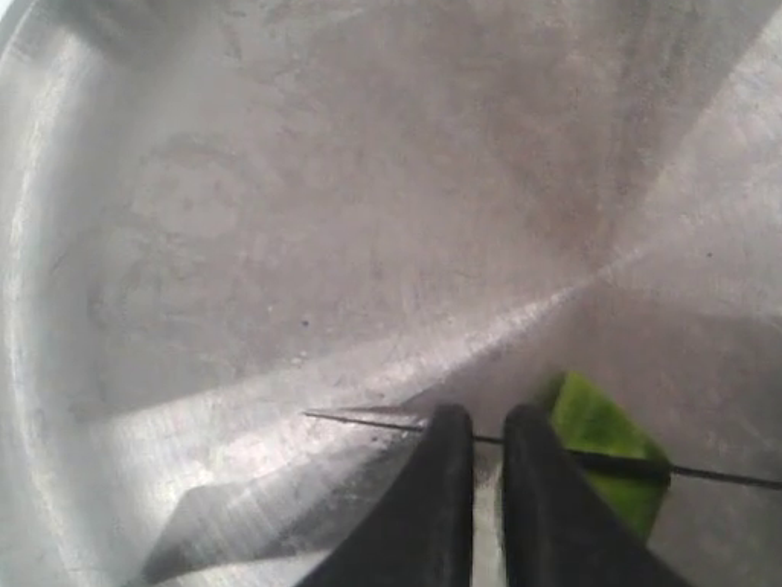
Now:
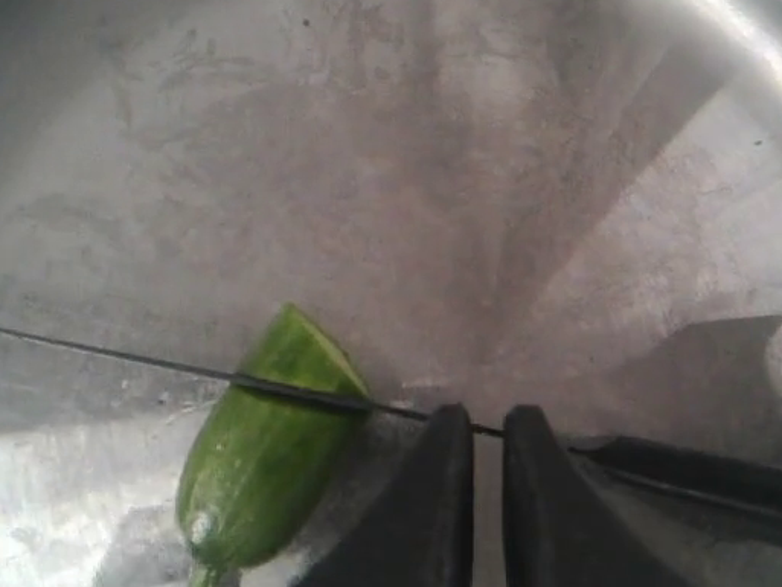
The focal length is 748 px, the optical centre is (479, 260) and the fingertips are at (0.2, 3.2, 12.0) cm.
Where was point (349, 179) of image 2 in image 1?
[453, 95]
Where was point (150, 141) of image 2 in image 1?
[261, 74]
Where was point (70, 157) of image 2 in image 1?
[189, 97]
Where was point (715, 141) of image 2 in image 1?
out of view
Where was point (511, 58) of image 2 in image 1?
out of view
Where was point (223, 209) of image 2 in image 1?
[337, 135]
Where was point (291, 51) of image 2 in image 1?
out of view
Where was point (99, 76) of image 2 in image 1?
[207, 16]
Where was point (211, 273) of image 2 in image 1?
[334, 198]
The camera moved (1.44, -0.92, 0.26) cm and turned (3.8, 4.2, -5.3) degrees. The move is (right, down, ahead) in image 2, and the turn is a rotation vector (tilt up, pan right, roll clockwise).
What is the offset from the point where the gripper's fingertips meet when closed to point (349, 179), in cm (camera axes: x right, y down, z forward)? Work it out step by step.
In image 1: (453, 95)
Lens distortion: small
Corrected for the turn = (453, 95) rotated by (-3.8, -4.2, 5.3) degrees = (412, 141)
Shift in x = 412 - 349 = 63 px
Pixels from centre = 412 - 479 = -67 px
Depth = (focal length * move right - pixels from centre * move ahead) / shift = (748 * 1.44 - (-67) * 0.26) / 63 = (1077.12 - (-17.42)) / 63 = 1094.54 / 63 = 17.4 cm
Right of the camera = (x - centre x) * depth / focal length = (349 - 479) * 17.4 / 748 = -3.0 cm
Down from the camera = (y - centre y) * depth / focal length = (179 - 260) * 17.4 / 748 = -1.9 cm
From the fingertips = (right, down, depth) - fingertips = (-3.0, -1.9, 17.4) - (0.2, 3.2, 12.0) = (-3.2, -5.1, 5.4) cm
Between the fingers? no
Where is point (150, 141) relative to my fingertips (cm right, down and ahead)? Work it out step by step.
In image 1: (261, 74)
Lens distortion: small
Corrected for the turn = (261, 74) rotated by (-3.8, -4.2, 5.3) degrees = (220, 100)
Shift in x = 220 - 150 = 70 px
Pixels from centre = 220 - 479 = -259 px
Depth = (focal length * move right - pixels from centre * move ahead) / shift = (748 * 1.44 - (-259) * 0.26) / 70 = (1077.12 - (-67.34)) / 70 = 1144.46 / 70 = 16.3 cm
Right of the camera = (x - centre x) * depth / focal length = (150 - 479) * 16.3 / 748 = -7.2 cm
Down from the camera = (y - centre y) * depth / focal length = (141 - 260) * 16.3 / 748 = -2.6 cm
From the fingertips = (right, down, depth) - fingertips = (-7.2, -2.6, 16.3) - (0.2, 3.2, 12.0) = (-7.4, -5.8, 4.3) cm
Between the fingers? no
